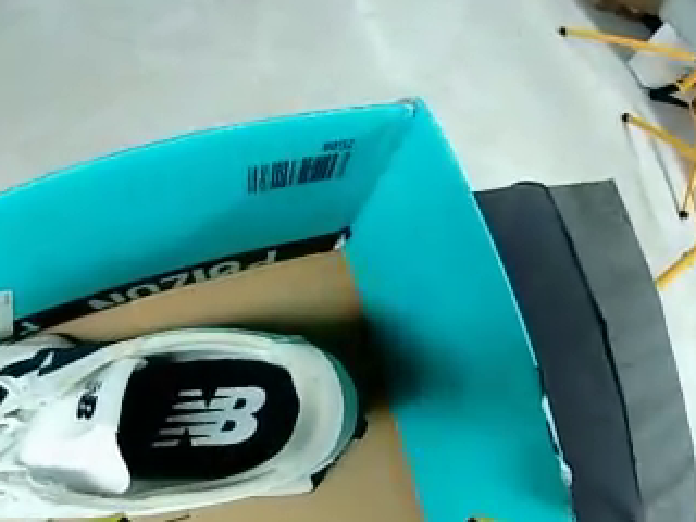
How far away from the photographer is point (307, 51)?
1.406 m

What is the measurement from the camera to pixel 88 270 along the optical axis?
0.638 feet

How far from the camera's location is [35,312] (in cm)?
20.8

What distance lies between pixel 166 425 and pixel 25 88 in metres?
1.545

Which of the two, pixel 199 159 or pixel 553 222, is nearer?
pixel 199 159

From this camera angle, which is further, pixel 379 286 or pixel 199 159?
pixel 379 286

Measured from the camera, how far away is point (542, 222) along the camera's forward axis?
360mm

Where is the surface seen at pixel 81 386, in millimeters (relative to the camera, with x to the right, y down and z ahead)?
(-106, 46, 155)

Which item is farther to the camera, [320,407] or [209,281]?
[209,281]

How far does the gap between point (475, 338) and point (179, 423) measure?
0.477 ft

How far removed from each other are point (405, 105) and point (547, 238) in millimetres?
241

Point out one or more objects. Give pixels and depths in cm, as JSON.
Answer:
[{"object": "shoe", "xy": [116, 420], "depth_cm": 14.2}]

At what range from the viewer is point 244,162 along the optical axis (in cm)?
16.4

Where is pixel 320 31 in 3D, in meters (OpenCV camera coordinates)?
(-0.073, -0.809, 1.454)

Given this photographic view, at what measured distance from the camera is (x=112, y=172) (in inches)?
5.45

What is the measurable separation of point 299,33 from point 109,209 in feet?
4.886

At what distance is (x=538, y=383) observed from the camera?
0.440ft

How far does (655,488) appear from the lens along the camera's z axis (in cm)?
30.2
